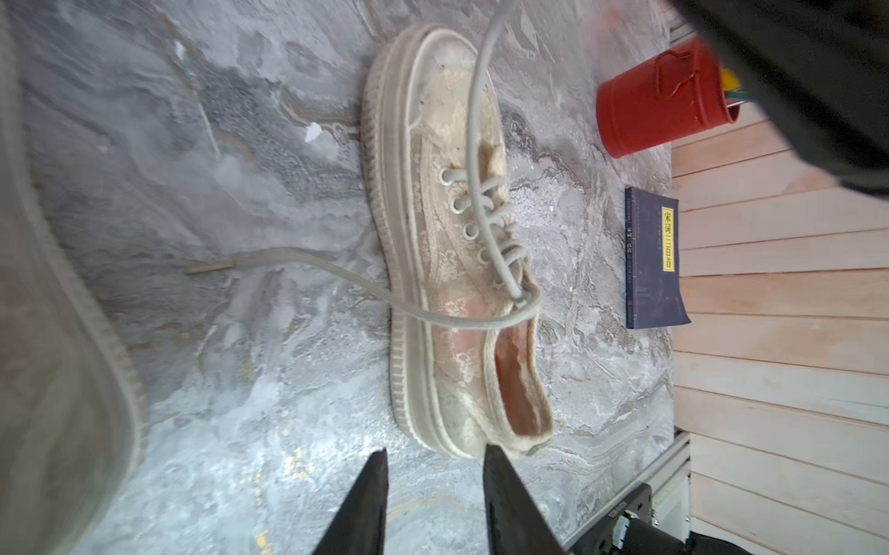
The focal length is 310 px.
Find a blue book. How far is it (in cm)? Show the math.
Position in the image: (655, 309)
Opposite edges: (657, 194), (658, 326)
Size in the image = sqrt((658 - 657)^2 + (326 - 194)^2) = 132 px
Physical size: about 17.9 cm
Distance from the camera = focal length * physical size / size in the image = 310 * 17.9 / 132 = 42.0 cm
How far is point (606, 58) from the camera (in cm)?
39.5
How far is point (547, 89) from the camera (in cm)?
31.7
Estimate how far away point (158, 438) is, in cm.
13.5
